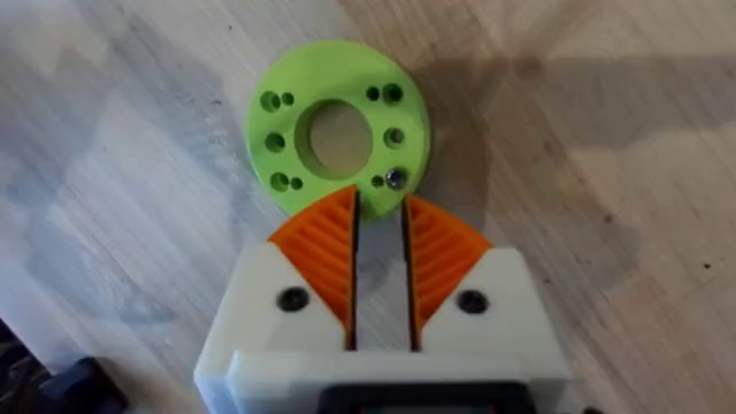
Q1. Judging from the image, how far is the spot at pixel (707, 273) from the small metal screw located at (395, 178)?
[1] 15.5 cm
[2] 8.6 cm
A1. 1

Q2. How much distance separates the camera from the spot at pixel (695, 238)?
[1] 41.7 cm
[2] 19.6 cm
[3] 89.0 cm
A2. 2

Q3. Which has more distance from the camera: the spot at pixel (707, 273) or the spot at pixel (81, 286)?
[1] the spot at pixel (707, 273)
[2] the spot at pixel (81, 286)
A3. 2

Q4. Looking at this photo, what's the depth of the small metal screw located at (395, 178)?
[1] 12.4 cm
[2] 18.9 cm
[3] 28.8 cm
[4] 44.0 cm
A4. 2

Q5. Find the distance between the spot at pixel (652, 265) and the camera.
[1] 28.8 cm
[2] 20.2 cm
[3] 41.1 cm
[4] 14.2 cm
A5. 2

